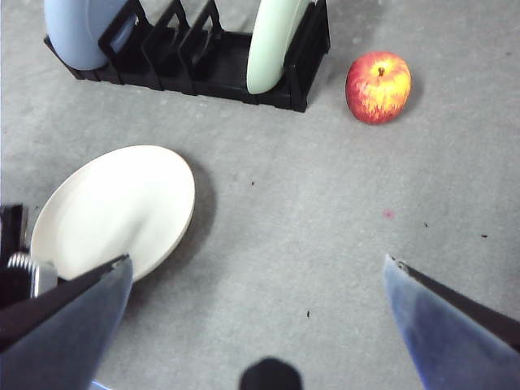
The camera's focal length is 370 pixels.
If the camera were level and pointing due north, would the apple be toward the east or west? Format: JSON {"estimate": "east"}
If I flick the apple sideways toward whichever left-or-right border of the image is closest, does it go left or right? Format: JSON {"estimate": "right"}
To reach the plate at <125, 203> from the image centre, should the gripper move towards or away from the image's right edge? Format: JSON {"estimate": "away from"}
